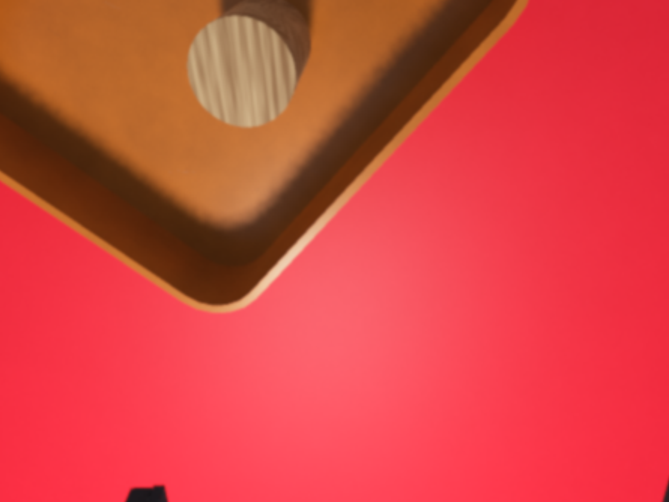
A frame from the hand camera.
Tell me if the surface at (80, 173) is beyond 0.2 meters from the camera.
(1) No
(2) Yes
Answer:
2
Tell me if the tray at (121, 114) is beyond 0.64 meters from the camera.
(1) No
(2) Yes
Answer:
1
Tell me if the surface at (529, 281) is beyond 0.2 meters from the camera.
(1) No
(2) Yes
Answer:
2
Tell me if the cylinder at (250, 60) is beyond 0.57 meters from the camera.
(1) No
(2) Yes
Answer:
1
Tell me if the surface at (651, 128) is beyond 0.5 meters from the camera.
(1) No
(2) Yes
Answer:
1
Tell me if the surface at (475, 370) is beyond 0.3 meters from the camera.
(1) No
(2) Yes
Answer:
2
